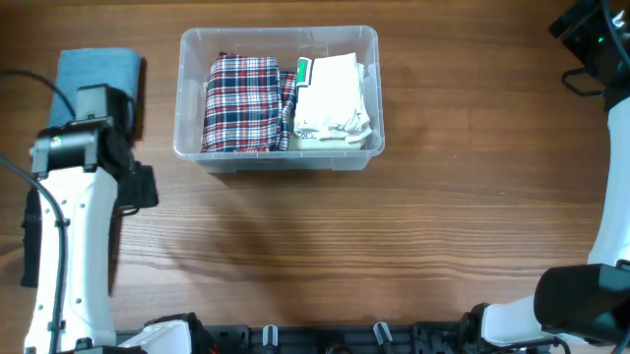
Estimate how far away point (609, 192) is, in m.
0.460
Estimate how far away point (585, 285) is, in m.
0.415
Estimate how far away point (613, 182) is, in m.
0.458
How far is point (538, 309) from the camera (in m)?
0.490
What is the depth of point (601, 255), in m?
0.427
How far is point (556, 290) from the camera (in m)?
0.464
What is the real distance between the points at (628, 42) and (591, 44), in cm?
8.1
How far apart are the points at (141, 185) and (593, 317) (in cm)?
58.0
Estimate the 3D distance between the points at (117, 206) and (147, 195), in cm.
5.1
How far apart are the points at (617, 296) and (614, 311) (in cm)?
6.3
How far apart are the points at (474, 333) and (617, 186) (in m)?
0.347
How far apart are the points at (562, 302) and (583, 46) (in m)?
0.366
